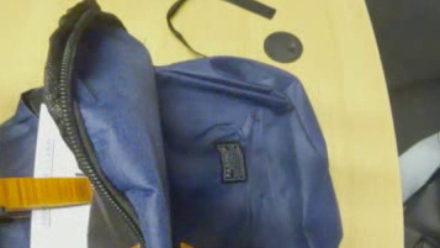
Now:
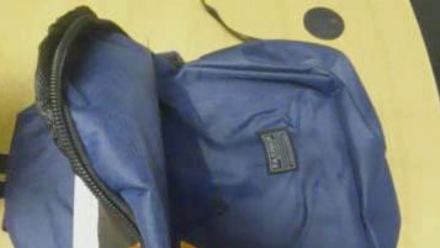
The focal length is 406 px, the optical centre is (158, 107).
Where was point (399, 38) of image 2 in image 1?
[357, 60]
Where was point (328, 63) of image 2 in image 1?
[282, 85]
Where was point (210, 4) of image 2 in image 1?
[177, 28]
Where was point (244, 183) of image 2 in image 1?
[200, 190]
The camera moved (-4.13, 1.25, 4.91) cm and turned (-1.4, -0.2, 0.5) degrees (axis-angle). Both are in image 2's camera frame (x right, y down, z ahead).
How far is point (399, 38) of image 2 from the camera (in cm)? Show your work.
In image 1: (357, 60)
Lens distortion: too large to triangulate
Estimated depth ≈ 46.6 cm
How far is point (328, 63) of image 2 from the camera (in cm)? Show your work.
In image 1: (282, 85)
Lens distortion: too large to triangulate
Estimated depth ≈ 41.7 cm
